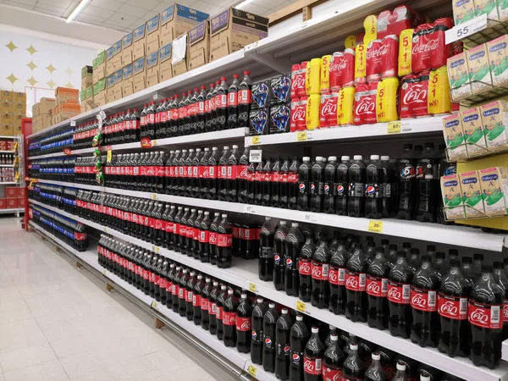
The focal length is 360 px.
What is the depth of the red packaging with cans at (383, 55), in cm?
156.2
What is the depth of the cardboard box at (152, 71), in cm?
351.8
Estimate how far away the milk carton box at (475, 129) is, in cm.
120.9
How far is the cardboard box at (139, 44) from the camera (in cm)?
371.5
